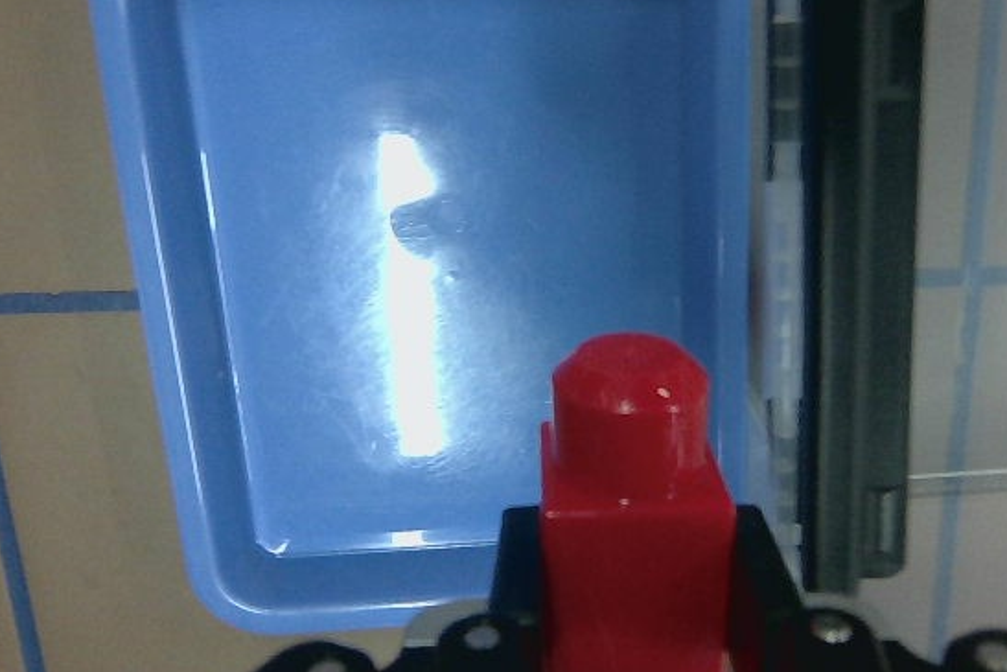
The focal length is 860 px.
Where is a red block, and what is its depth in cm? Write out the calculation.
Pixel: (639, 510)
Endpoints: (542, 511), (733, 511)
Span in pixels = 733 - 542 = 191 px
Real span ~ 3.0 cm
Depth = focal length * real span / span in pixels = 860 * 3.0 / 191 = 13.5 cm
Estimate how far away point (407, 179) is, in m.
0.397
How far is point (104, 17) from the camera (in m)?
0.338
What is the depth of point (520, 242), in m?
0.411
